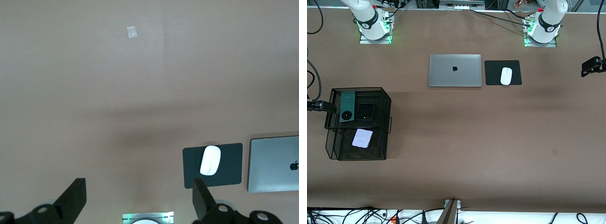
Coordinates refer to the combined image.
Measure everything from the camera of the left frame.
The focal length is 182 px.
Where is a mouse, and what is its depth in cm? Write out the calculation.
Pixel: (210, 160)
Edge pixels: (207, 175), (214, 145)
Apparent size = √((214 - 207)² + (175 - 145)²) = 31 px
Real size ≈ 11.0 cm
Distance from the camera = focal length · real size / apparent size = 182 · 11.0 / 31 = 64.6 cm
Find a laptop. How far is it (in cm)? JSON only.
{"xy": [273, 163], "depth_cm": 63.3}
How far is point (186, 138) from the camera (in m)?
0.610
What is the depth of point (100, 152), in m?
0.620
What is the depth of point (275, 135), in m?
0.611
